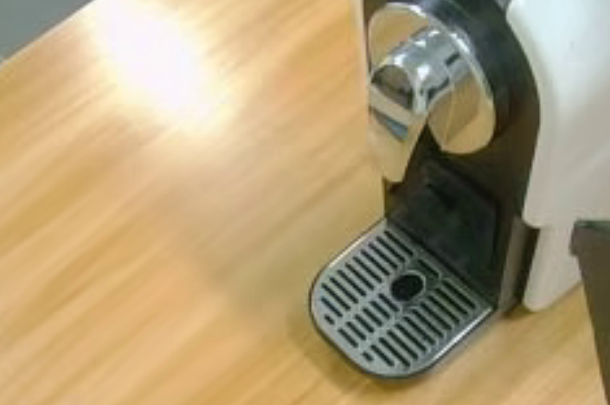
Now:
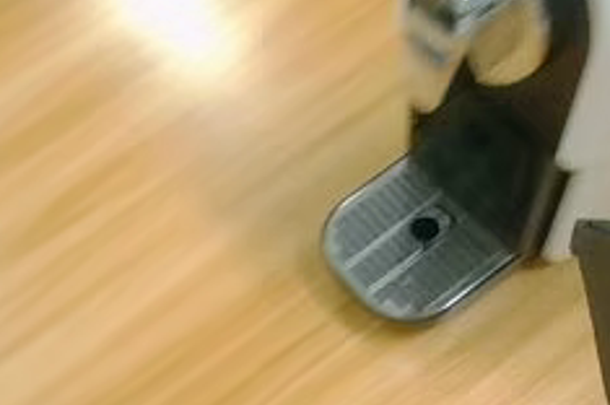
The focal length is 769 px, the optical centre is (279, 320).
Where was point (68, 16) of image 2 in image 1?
[60, 100]
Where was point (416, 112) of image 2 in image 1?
[386, 181]
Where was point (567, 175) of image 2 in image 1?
[536, 231]
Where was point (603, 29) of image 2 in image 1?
[552, 98]
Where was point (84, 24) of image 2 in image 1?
[79, 104]
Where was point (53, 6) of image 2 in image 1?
[44, 91]
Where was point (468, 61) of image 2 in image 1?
[428, 134]
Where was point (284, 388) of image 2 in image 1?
out of view
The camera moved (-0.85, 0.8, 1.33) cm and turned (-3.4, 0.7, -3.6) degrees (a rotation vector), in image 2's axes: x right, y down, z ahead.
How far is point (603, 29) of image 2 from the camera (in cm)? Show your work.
Same point in image 1: (552, 98)
Lens distortion: small
Corrected for the turn = (552, 98) rotated by (3.4, -0.7, 3.6) degrees = (561, 66)
Shift in x = 561 − 603 = -42 px
Pixels from centre = 561 − 279 = 282 px
Depth = (focal length × move right − pixels from centre × move ahead) ÷ shift = (769 × (-0.85) − 282 × 1.33) ÷ (-42) = (-653.65 − 375.06) ÷ (-42) = -1028.71 ÷ (-42) = 24.5 cm
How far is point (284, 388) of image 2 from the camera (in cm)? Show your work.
Same point in image 1: out of view, so can't triangulate
Estimated depth ≈ 40.4 cm
